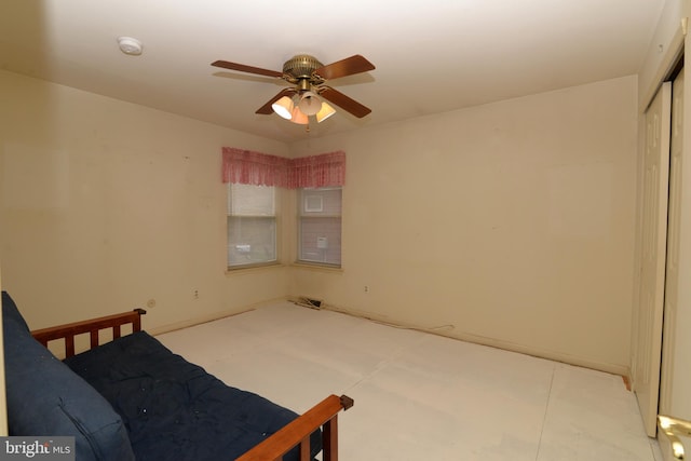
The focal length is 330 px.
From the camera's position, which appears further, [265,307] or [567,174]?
[265,307]

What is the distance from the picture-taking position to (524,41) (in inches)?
86.4

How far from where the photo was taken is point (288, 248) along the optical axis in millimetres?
5102

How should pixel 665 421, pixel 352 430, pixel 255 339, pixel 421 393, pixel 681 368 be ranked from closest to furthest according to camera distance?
1. pixel 665 421
2. pixel 681 368
3. pixel 352 430
4. pixel 421 393
5. pixel 255 339

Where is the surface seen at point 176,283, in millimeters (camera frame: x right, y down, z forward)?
(-1914, 599, 3787)

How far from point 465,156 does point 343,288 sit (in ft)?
7.35

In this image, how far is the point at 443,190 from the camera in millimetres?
3605

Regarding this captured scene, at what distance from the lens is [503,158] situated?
3225 mm

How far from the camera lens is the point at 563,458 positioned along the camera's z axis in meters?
1.80

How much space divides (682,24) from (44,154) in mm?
4280

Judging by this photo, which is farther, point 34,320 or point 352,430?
point 34,320

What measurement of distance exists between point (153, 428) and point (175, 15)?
7.13 feet

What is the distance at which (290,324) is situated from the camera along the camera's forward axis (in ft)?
12.9

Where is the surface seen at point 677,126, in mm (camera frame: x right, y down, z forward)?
(1750, -546, 1763)

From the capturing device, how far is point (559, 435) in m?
1.98

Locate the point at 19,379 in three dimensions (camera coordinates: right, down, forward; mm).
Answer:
(-979, 448, 1006)

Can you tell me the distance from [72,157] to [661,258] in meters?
4.48

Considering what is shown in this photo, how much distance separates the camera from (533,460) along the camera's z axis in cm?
179

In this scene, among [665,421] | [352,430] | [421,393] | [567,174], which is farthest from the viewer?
[567,174]

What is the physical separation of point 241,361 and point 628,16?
363 centimetres

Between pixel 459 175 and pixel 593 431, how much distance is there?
234 cm

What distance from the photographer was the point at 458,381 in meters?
2.61
